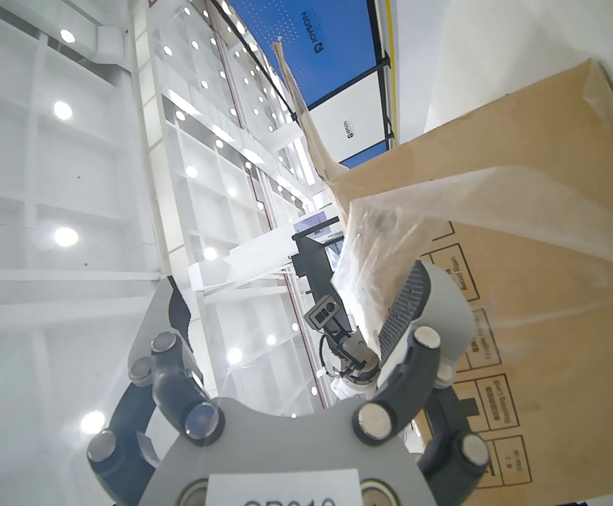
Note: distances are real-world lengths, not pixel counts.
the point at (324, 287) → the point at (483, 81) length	85.8 centimetres
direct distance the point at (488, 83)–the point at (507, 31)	5.5 centimetres
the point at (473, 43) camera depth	18.7 centimetres
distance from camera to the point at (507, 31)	14.4 centimetres
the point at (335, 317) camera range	45.6 centimetres
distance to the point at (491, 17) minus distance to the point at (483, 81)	-4.8 centimetres
